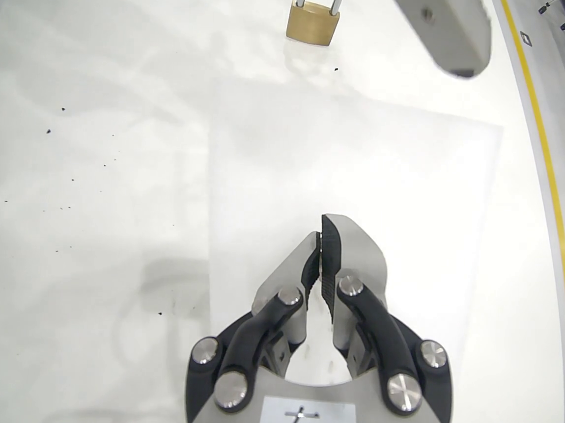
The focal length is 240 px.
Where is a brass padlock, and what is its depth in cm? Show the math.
Position in the image: (312, 24)
Edge pixels: (291, 7), (339, 16)
Size in pixels = √((339 − 291)² + (16 − 7)²) = 49 px
Real size ≈ 4.8 cm
Depth = focal length × real size / size in pixels = 240 × 4.8 / 49 = 23.5 cm
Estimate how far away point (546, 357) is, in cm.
26.0
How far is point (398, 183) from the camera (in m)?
0.236
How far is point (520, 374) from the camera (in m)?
0.244
